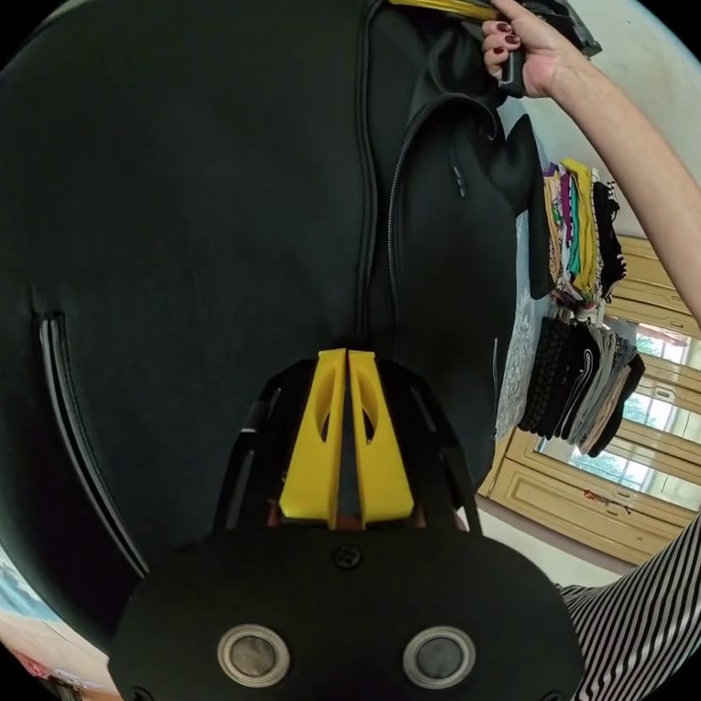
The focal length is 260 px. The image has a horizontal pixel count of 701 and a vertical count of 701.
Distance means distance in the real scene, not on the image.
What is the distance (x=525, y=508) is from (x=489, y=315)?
6.660 ft

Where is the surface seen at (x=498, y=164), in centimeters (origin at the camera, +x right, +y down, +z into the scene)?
(21.1, -26.8, 28.0)

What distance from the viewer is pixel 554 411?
0.717 meters

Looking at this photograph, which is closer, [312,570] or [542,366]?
[312,570]

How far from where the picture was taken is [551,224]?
559 mm

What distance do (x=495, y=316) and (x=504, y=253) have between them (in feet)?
0.288

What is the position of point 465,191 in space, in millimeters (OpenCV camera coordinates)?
(130, -181, 245)

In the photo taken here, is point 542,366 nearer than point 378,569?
No

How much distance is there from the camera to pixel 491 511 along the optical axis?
1572 mm

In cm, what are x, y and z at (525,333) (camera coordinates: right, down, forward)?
(45.0, -5.0, 57.7)

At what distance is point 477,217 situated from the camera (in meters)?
0.260

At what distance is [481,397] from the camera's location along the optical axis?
1.091 ft

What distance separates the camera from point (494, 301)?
1.004 ft

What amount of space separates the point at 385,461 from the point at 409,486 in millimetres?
11

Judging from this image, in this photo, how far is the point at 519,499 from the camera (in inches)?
58.75

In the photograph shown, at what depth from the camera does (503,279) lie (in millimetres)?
309

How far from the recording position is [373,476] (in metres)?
0.070

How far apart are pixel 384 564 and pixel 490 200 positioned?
1.229 ft

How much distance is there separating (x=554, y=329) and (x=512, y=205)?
0.614 metres

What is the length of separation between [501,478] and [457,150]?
2.073 meters
